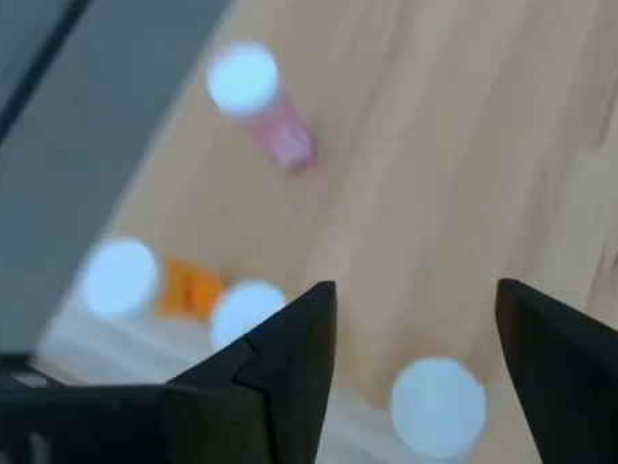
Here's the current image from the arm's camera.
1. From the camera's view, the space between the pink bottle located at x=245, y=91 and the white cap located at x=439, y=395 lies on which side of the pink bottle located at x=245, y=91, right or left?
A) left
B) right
B
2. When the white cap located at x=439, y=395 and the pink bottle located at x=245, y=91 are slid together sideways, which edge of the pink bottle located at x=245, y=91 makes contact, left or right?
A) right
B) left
A
